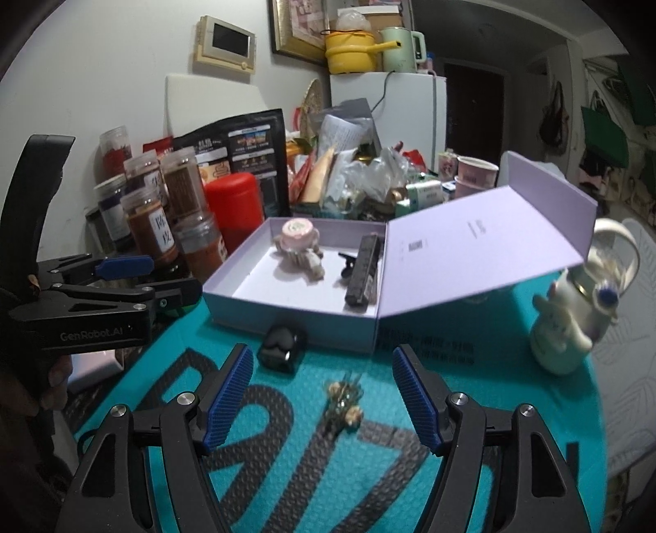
Give me the difference in range between the spot at x=496, y=291 and the spot at x=431, y=285, the first being farther. In millimetres, please.
108 millimetres
In three-dimensional space, how far apart are the spot at x=431, y=285 and the spot at x=219, y=406, in millimetres?
218 millimetres
Need depth of the spot at x=348, y=146 from the camera. In millimetres, please.
587 millimetres
Is the spot at x=212, y=125 more in the foreground than the spot at x=279, y=454? Reply YES or NO.
NO
